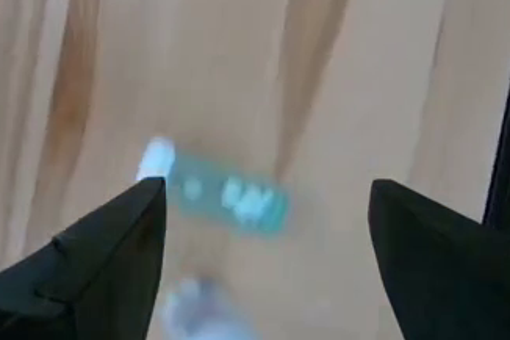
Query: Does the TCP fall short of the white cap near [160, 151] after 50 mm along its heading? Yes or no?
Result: yes
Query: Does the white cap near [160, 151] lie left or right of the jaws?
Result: left
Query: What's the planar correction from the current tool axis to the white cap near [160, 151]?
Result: 42 mm left, 35 mm down
